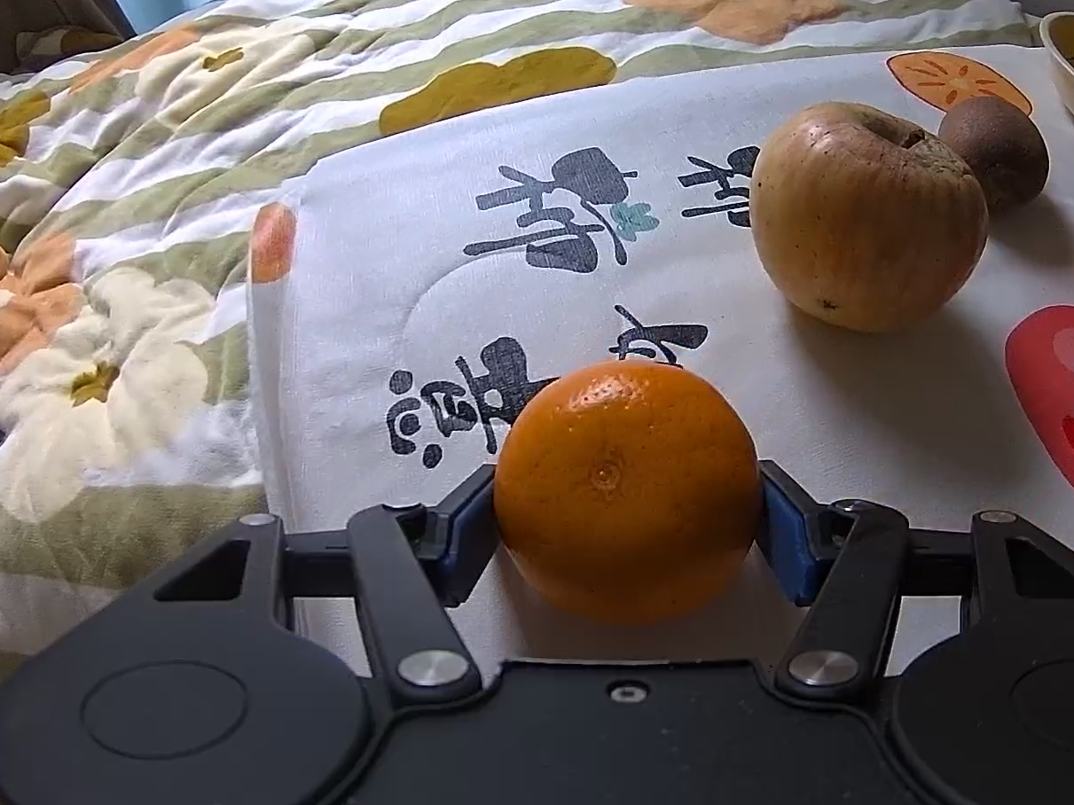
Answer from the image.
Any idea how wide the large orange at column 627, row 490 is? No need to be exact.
Somewhere near 5 cm.
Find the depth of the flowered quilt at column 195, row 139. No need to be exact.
Estimated at 66 cm.
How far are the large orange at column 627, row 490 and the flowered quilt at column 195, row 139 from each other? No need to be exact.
Around 80 cm, point to point.
